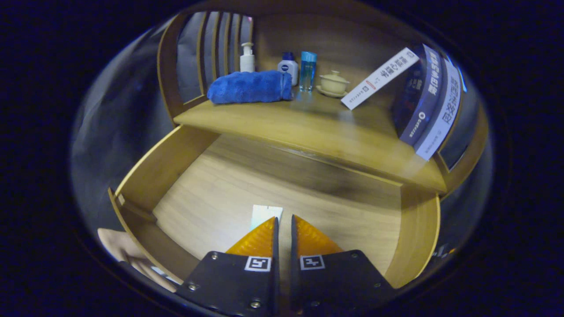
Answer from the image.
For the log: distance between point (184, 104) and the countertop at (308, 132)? I get 0.271m.
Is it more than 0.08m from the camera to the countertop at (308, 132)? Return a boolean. True
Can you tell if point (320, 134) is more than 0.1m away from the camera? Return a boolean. True
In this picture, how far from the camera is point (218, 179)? Looks like 0.278m.
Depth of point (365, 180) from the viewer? The depth is 0.286m.
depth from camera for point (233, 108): 0.242m.
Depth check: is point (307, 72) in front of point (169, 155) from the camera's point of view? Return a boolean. False
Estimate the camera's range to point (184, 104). Approximately 0.228m.
